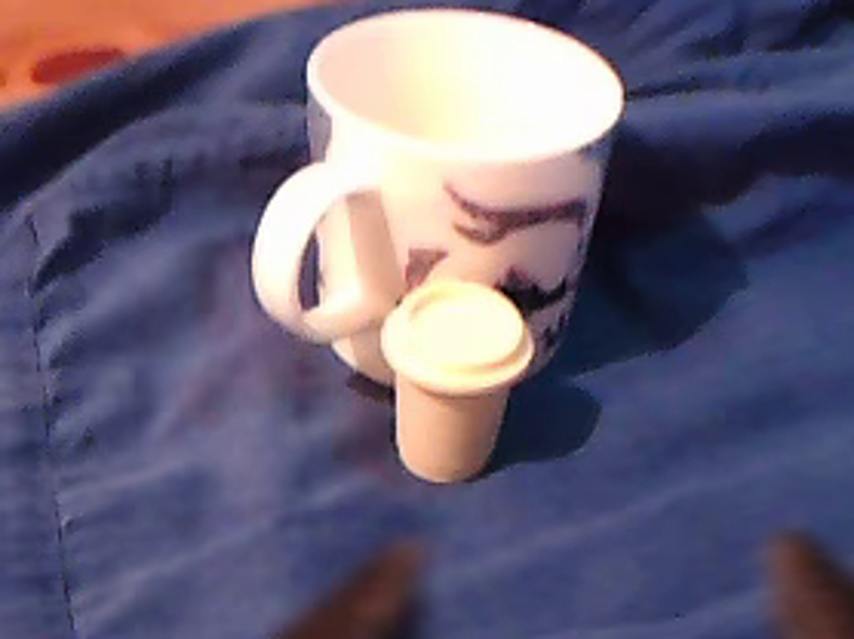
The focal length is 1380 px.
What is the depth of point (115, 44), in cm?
52.5
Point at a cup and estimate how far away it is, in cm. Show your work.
Position in the image: (462, 124)
Edges: (312, 164), (589, 236)
Span in pixels = sqrt((589 - 312)^2 + (236 - 164)^2) = 286 px
True span ≈ 7.5 cm
Distance = focal length * true span / span in pixels = 1380 * 7.5 / 286 = 36.2 cm
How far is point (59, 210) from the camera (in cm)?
39.1
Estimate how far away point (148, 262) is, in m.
0.394
